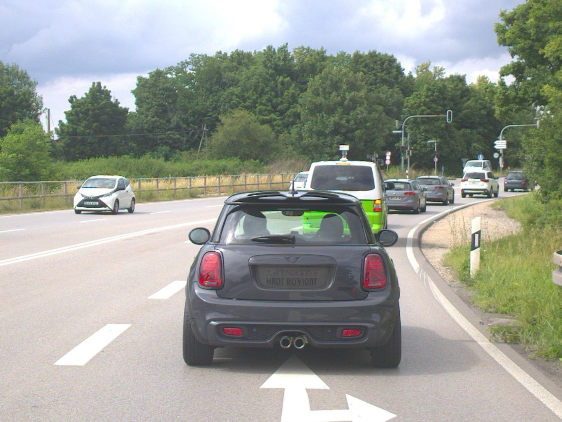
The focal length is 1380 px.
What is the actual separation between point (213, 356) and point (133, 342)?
2.72 metres

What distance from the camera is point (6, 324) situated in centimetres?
1410

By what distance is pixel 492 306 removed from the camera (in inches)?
655

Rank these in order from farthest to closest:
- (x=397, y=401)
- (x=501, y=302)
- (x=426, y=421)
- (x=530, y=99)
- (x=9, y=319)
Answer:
(x=530, y=99), (x=501, y=302), (x=9, y=319), (x=397, y=401), (x=426, y=421)

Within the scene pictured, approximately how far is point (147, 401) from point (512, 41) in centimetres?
3426

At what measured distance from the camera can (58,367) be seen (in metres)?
11.0

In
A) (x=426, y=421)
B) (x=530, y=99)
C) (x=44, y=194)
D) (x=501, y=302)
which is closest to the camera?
(x=426, y=421)

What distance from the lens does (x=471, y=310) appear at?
1633 centimetres

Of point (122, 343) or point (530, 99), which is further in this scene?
point (530, 99)

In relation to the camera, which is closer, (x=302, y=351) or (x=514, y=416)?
(x=514, y=416)

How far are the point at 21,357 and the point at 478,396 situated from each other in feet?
12.9

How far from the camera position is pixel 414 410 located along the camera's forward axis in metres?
9.30

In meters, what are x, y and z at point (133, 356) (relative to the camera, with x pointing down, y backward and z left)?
(1.24, -11.77, 1.26)

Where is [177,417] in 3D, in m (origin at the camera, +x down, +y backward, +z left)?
(1.37, -9.17, 0.69)

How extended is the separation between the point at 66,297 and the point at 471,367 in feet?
24.2

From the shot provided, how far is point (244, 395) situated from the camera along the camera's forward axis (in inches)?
387

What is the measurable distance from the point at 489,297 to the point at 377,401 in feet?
28.0

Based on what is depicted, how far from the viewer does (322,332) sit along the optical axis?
33.1 ft

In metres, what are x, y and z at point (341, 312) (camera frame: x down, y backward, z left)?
(0.74, -10.15, -0.44)

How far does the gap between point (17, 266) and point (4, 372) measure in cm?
1266

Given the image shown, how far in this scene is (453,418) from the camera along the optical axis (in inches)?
352

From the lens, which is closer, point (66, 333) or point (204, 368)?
point (204, 368)

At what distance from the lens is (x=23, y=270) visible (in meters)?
22.0
